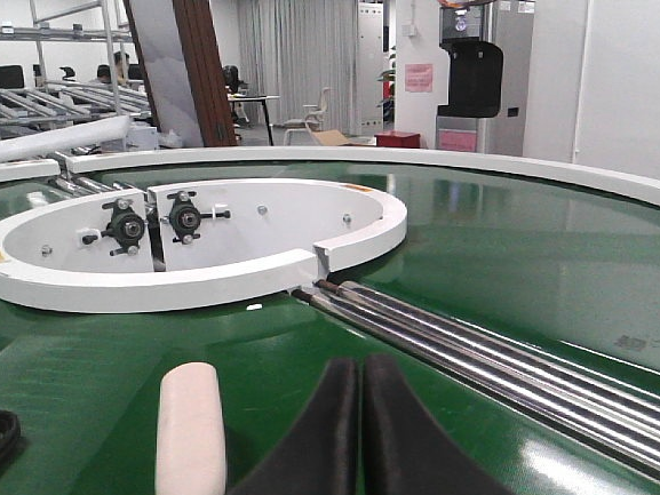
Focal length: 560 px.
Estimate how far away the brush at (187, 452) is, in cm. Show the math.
True size ≈ 4.1 cm
Endpoints: (156, 452), (225, 452)
Apparent size = 225 − 156 = 69 px
Depth = focal length × true size / apparent size = 560 × 4.1 / 69 = 33.3 cm
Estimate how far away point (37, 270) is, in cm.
65.2
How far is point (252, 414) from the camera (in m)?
0.444
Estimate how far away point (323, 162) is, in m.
1.673
